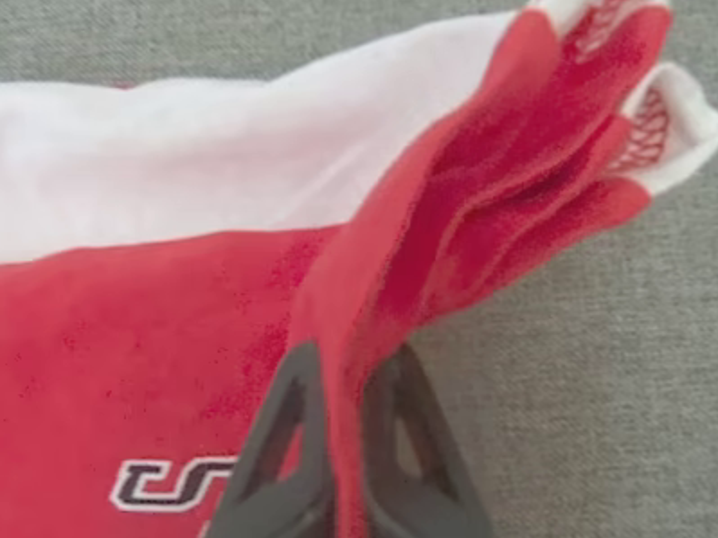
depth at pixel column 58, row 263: 16.2 cm.
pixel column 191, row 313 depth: 15.6 cm.
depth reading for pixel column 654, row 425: 14.6 cm.
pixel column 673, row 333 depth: 15.1 cm.
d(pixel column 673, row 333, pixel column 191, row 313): 8.5 cm.
